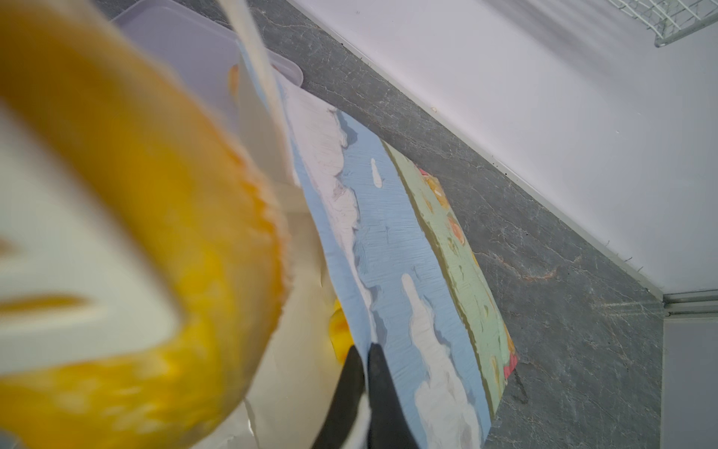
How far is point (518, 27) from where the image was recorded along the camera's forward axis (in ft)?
1.16

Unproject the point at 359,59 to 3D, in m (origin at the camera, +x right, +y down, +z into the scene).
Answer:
(-0.005, -0.278, 0.479)

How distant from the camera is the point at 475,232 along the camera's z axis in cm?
40.5

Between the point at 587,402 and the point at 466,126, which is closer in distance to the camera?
the point at 587,402

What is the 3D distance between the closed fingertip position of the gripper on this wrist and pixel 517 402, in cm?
35.5

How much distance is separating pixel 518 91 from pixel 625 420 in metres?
0.48

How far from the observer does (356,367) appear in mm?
76

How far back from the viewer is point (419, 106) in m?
0.48

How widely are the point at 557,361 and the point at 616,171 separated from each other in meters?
0.29

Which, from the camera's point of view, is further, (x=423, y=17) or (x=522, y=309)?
(x=423, y=17)

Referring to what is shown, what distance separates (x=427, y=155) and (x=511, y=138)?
160 millimetres

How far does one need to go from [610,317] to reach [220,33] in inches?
30.53

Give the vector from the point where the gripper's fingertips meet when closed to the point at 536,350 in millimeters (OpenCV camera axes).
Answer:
(249, 130, 266)

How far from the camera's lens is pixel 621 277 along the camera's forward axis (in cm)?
45.0

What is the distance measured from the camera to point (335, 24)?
0.49 meters

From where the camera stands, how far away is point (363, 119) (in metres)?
0.43

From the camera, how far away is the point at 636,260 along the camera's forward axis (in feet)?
1.57

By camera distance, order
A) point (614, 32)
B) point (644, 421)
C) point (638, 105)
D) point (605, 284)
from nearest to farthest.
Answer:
point (614, 32), point (638, 105), point (644, 421), point (605, 284)

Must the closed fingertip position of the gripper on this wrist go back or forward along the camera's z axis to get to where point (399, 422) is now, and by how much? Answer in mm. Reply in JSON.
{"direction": "back", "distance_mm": 32}

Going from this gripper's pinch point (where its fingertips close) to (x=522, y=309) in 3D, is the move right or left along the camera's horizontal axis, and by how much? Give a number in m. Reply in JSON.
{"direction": "right", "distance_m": 0.242}

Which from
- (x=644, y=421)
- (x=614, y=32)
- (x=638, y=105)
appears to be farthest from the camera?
(x=644, y=421)

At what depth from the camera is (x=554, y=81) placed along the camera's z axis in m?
0.37

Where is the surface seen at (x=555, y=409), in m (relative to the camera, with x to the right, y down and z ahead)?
(0.257, 0.243, 0.335)

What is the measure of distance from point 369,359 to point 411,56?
1.631ft

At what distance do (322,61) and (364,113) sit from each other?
0.407ft

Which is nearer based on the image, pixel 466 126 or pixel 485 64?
pixel 485 64

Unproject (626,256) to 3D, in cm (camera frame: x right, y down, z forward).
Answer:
(51.0, 7.5, 48.5)
